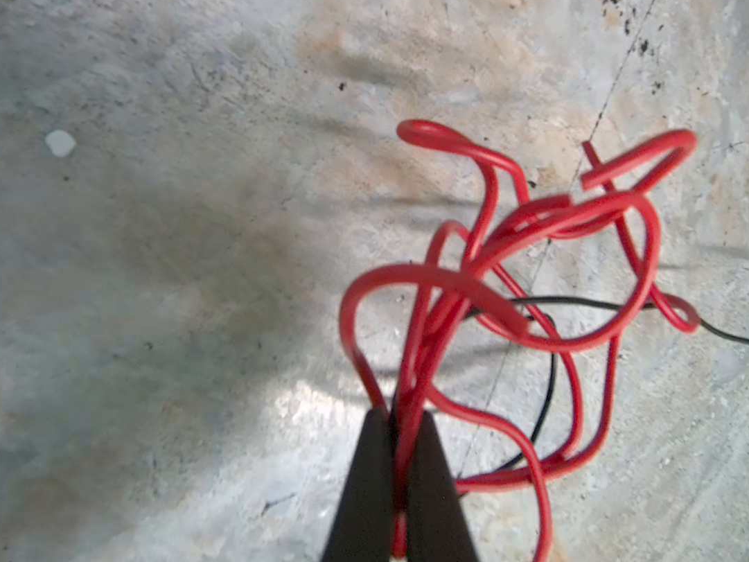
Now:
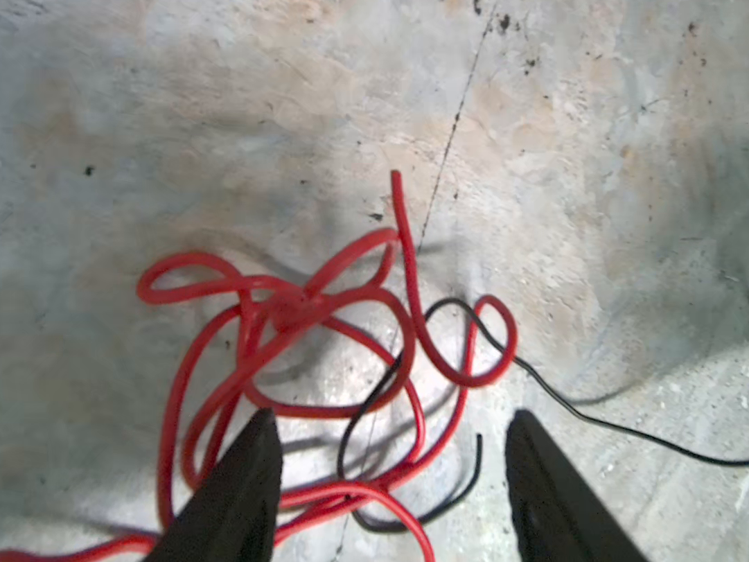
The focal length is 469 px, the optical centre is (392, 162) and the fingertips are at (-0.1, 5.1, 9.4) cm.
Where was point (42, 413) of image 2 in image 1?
[271, 285]
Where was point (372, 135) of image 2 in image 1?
[539, 113]
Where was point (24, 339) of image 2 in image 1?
[272, 215]
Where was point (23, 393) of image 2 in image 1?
[261, 264]
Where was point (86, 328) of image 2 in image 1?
[316, 218]
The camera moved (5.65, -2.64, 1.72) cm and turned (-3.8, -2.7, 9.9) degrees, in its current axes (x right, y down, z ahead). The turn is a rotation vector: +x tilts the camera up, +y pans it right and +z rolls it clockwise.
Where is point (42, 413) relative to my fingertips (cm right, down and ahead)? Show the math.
Same point in image 1: (271, 285)
Lens distortion: small
Without the rotation = (271, 285) rotated by (3.8, 2.7, -9.9) degrees = (316, 268)
Disparity in x = 316 - 42 = 274 px
Pixels from centre = 316 - 392 = -76 px
Depth = (focal length × move right - pixels from centre × move ahead) / disparity = (469 × 5.65 - (-76) × 1.72) / 274 = (2649.85 - (-130.72)) / 274 = 2780.57 / 274 = 10.1 cm
Right of the camera ≈ -7.6 cm
Down from the camera ≈ 5.0 cm
Offset = (right, down, depth) - fingertips = (-7.6, 5.0, 10.1) - (-0.1, 5.1, 9.4) = (-7.5, -0.1, 0.7) cm
Would closing now pinch that exact spot? no
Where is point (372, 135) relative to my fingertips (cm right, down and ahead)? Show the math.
Same point in image 1: (539, 113)
Lens distortion: small
Without the rotation = (539, 113) rotated by (3.8, 2.7, -9.9) degrees = (552, 53)
Disparity in x = 552 - 372 = 180 px
Pixels from centre = 552 - 392 = 160 px
Depth = (focal length × move right - pixels from centre × move ahead) / disparity = (469 × 5.65 - 160 × 1.72) / 180 = (2649.85 - 275.2) / 180 = 2374.65 / 180 = 13.2 cm
Right of the camera = (x - centre x) × depth / focal length = (372 - 392) × 13.2 / 469 = -0.6 cm
Down from the camera = (y - centre y) × depth / focal length = (135 - 162) × 13.2 / 469 = -0.8 cm
Offset = (right, down, depth) - fingertips = (-0.6, -0.8, 13.2) - (-0.1, 5.1, 9.4) = (-0.5, -5.9, 3.8) cm
Would closing now pinch that exact spot? no
